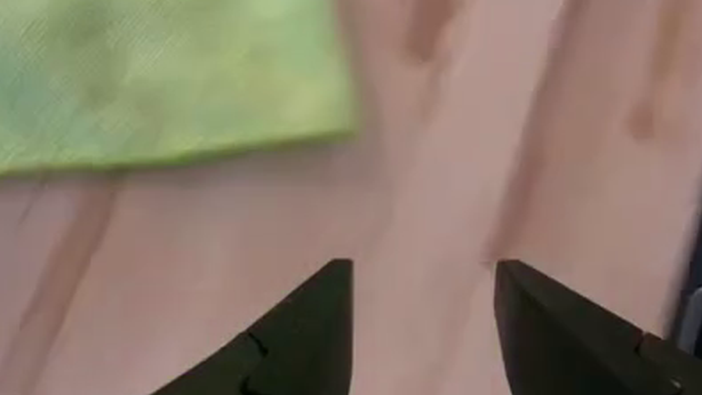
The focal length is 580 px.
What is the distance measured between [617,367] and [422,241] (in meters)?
0.135

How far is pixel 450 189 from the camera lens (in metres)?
0.203

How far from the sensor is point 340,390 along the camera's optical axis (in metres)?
0.089

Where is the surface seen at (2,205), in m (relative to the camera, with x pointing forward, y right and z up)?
(0.161, -0.095, -0.002)

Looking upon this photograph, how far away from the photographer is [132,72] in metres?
0.171

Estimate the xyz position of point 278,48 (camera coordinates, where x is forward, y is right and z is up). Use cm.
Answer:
(18.4, -2.3, 4.7)

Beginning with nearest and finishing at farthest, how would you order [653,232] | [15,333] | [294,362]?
[294,362] → [15,333] → [653,232]

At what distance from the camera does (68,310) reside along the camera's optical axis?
16.6cm

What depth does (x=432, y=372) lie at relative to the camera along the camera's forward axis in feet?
0.658

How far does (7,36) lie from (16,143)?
29 millimetres

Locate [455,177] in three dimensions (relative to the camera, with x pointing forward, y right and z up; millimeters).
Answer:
(204, 38, 7)

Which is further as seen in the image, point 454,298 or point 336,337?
point 454,298

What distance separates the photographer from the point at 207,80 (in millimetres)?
177

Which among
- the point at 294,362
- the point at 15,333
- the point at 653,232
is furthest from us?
the point at 653,232

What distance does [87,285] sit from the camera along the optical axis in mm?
167

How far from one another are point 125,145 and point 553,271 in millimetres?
156

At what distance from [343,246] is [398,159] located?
35 millimetres

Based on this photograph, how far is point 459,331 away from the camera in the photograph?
0.668 feet

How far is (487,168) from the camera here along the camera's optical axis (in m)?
0.208

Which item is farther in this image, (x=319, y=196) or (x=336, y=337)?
(x=319, y=196)

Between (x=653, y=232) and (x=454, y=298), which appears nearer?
(x=454, y=298)

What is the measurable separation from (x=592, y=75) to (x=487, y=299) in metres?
0.098

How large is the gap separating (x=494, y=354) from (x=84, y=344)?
0.444 ft
